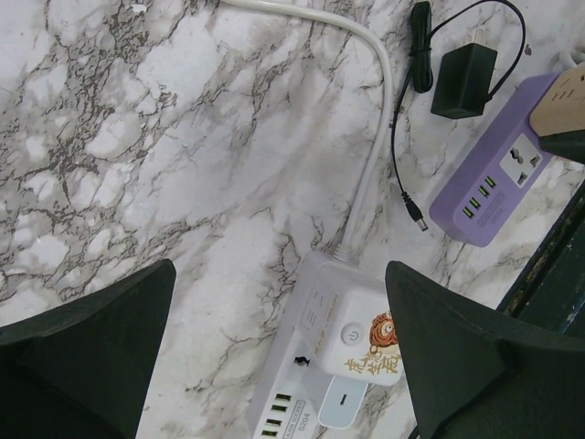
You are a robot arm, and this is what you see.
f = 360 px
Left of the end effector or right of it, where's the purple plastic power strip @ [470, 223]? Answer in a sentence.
That's right.
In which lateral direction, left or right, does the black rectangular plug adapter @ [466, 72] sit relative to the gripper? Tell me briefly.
Should be right.
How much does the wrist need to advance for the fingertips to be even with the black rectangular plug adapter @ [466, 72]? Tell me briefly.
Looks like 17.6 cm.
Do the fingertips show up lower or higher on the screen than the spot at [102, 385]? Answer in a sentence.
In the picture, the fingertips appear higher than the spot at [102, 385].
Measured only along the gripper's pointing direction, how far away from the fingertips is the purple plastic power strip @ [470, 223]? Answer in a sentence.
It's 10.6 cm.
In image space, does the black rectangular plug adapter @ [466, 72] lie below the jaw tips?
No.
